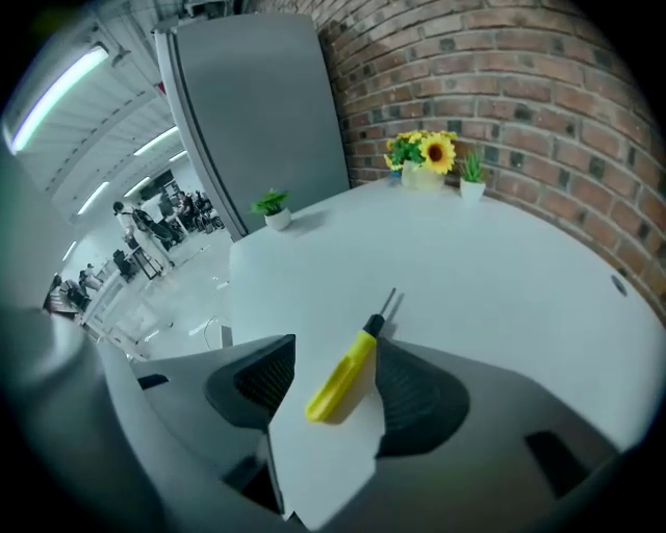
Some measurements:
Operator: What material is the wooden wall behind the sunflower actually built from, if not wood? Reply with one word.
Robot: Brick
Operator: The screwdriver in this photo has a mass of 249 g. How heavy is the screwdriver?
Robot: The screwdriver has a mass of 249 g.
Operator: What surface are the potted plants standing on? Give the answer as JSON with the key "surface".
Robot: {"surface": "white tabletop"}
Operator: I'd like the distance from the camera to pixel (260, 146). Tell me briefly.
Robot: 40.6 cm, roughly.
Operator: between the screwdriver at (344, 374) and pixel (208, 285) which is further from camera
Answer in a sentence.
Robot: The farther one is pixel (208, 285).
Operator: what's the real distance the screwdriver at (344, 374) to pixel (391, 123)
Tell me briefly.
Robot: Roughly 64.9 cm in a straight line.
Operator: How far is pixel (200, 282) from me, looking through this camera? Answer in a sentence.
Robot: I'd estimate 160.9 cm.
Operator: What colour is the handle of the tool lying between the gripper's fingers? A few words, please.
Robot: Yellow with a black collar
